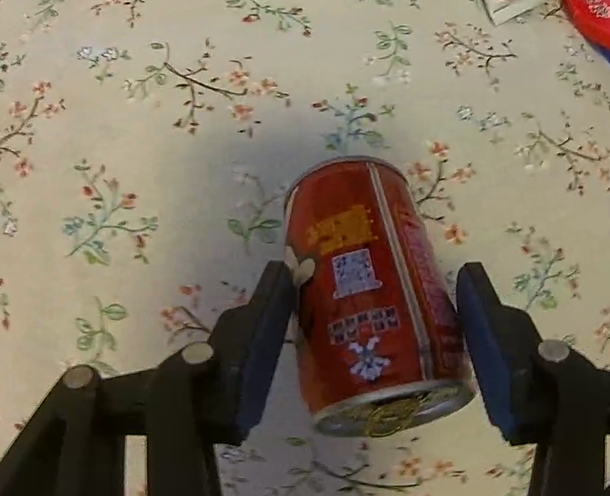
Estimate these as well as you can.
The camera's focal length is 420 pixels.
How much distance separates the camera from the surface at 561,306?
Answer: Around 18.6 cm
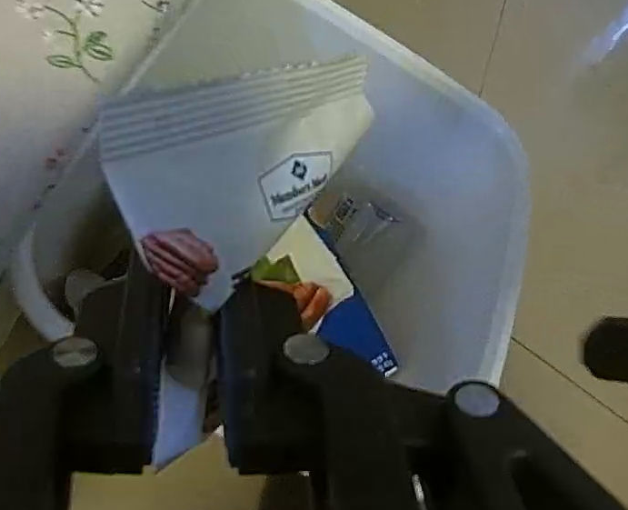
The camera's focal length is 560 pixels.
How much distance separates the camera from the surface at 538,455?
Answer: Around 6.9 cm
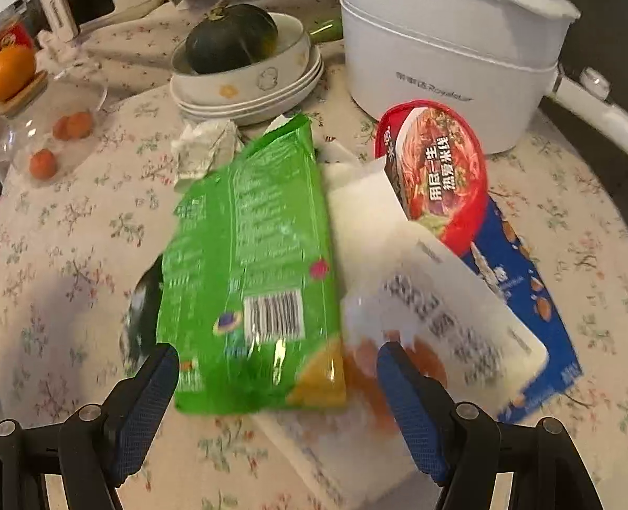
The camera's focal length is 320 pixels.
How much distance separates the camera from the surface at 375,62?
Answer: Around 23.8 cm
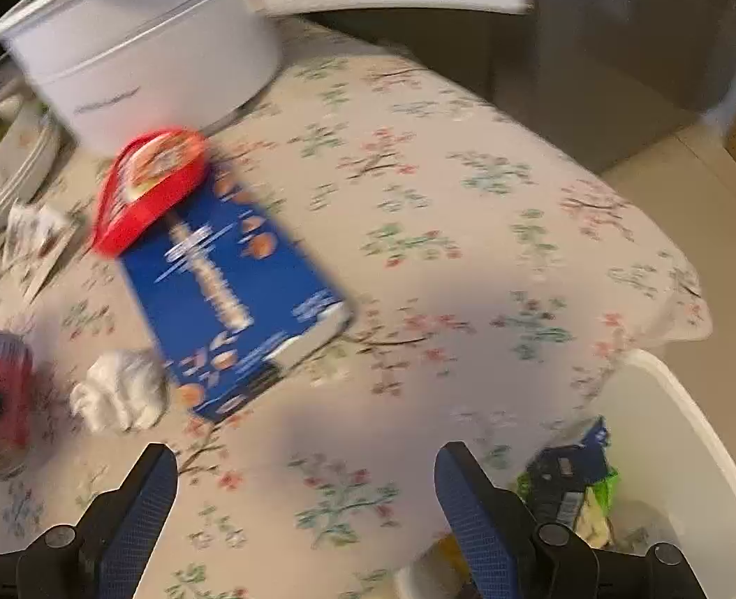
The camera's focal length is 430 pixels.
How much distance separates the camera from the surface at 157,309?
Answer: Around 21.6 cm
